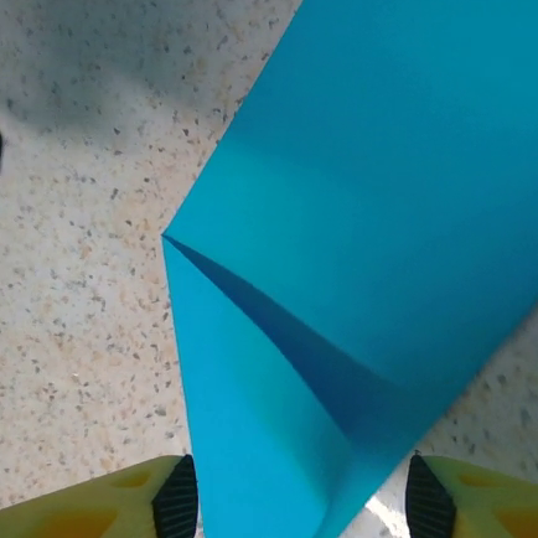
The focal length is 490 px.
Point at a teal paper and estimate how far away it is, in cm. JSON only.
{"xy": [423, 155], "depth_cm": 12.2}
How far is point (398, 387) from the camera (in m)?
0.124
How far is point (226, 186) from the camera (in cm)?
14.8
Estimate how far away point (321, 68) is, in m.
0.135
